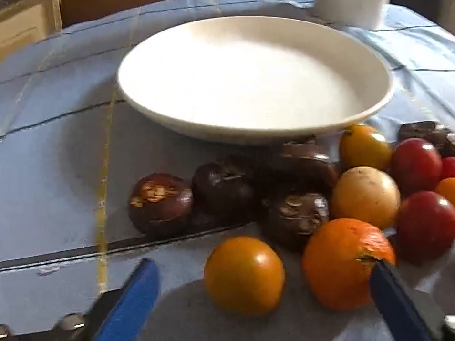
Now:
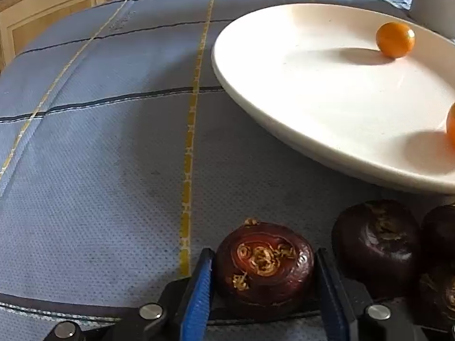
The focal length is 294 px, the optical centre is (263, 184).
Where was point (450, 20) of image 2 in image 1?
[345, 10]
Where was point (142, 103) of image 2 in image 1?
[74, 117]
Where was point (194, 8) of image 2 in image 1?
[118, 36]
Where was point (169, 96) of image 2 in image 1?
[94, 110]
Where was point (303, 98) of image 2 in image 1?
[189, 95]
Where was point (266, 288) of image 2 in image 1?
[143, 213]
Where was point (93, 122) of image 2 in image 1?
[41, 136]
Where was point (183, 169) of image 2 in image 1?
[103, 157]
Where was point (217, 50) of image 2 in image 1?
[122, 70]
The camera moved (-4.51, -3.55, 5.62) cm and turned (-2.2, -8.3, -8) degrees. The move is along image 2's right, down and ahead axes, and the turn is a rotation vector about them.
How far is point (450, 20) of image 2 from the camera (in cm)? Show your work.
Match in image 1: (345, 10)
Lens distortion: too large to triangulate
Depth by eye ≈ 32.3 cm
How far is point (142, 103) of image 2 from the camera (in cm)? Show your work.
Match in image 1: (74, 117)
Lens distortion: too large to triangulate
Depth by eye ≈ 20.3 cm
